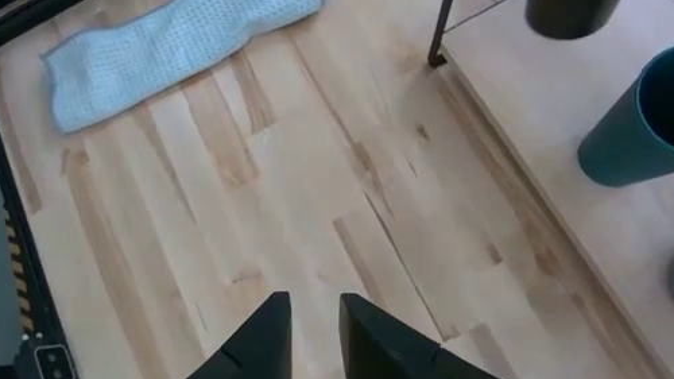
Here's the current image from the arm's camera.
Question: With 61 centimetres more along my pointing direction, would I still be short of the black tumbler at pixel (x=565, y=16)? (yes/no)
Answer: no

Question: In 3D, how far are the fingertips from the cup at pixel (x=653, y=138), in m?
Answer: 0.301 metres

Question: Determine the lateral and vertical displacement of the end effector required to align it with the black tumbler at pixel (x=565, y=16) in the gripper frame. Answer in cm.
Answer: right 19.1 centimetres, up 9.4 centimetres

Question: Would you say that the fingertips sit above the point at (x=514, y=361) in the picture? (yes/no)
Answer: yes

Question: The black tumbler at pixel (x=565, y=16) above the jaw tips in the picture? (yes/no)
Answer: yes

